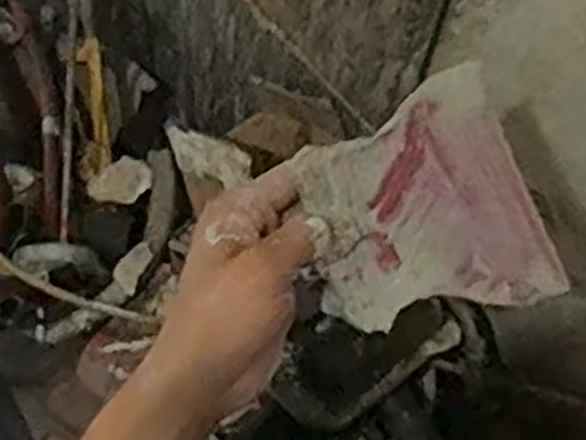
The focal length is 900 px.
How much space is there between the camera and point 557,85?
2.071ft

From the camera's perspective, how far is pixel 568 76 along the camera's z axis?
621mm

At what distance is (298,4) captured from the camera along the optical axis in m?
0.720

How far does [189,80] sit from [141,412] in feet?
1.686

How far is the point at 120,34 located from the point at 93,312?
0.294m

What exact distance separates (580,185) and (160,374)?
37.2 centimetres

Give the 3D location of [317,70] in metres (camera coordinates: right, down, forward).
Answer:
(0.017, -0.120, 0.754)

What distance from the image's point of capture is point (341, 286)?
461mm

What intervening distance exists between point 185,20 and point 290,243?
462 millimetres

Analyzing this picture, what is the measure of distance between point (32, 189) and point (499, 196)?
623 mm

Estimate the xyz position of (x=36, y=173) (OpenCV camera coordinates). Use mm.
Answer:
(-285, -52, 984)

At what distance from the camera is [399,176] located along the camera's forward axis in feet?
1.558

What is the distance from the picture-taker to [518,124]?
678 mm

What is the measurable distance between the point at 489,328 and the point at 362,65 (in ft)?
1.024

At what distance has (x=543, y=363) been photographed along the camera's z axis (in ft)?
2.827

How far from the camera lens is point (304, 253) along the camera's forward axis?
437 millimetres

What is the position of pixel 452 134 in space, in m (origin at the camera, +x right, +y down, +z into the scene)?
(0.080, -0.043, 0.485)

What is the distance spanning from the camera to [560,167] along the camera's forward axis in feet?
2.224
